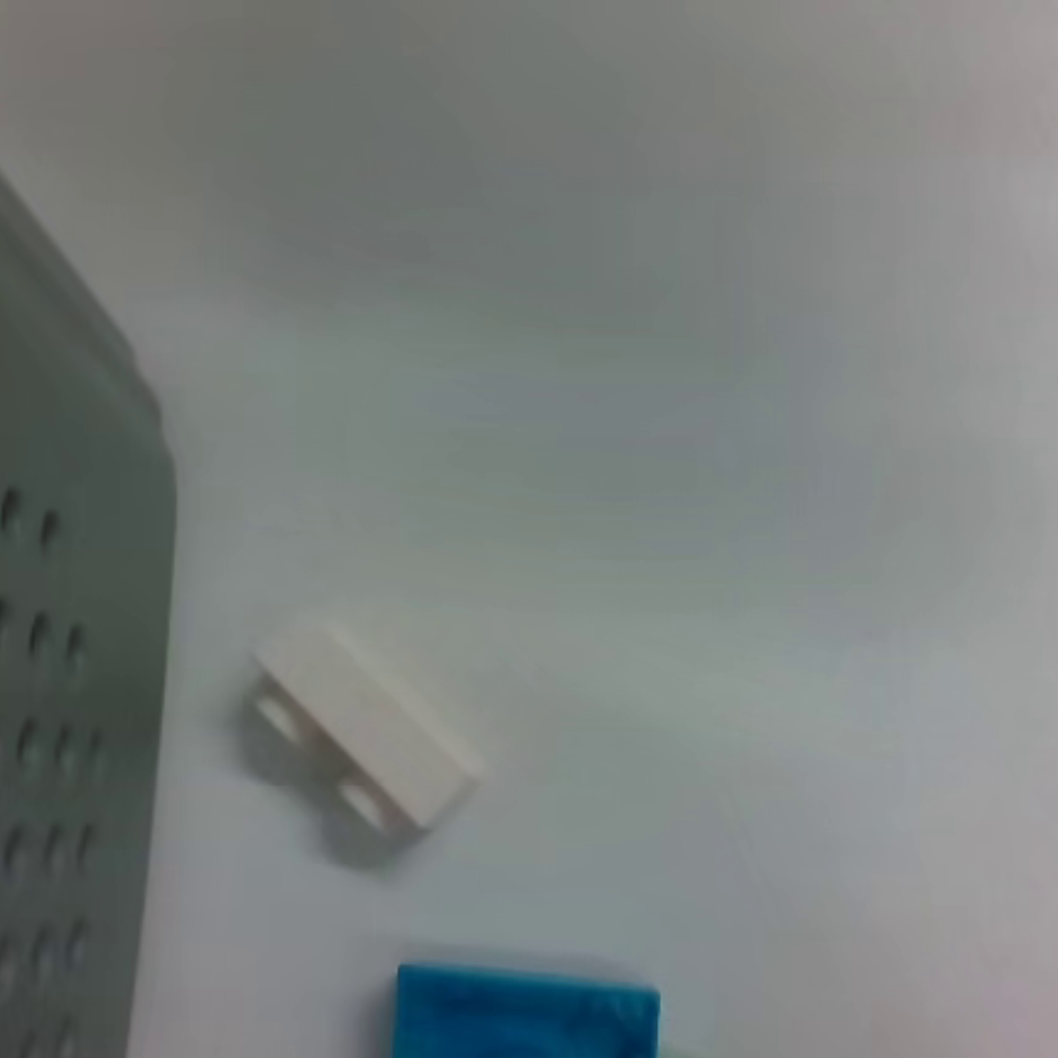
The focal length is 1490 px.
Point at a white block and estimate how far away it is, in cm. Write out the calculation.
Pixel: (327, 688)
Endpoints: (274, 642), (442, 810)
Span in pixels = √((442 - 274)² + (810 - 642)²) = 238 px
True span ≈ 3.0 cm
Distance from the camera = focal length · true span / span in pixels = 1490 · 3.0 / 238 = 18.8 cm
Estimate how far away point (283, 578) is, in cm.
20.0
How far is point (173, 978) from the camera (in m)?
0.196
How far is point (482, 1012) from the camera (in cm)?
18.4
